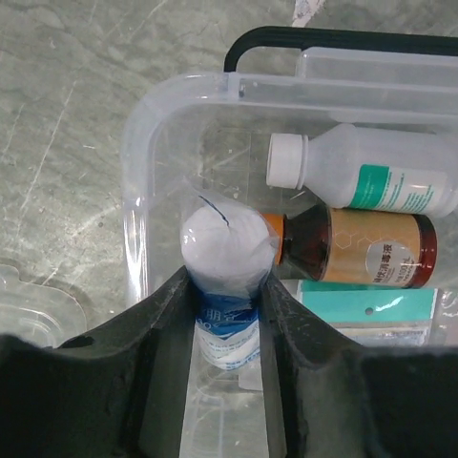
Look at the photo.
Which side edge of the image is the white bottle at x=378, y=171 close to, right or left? Right.
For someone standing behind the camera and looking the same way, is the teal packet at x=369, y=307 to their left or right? Right.
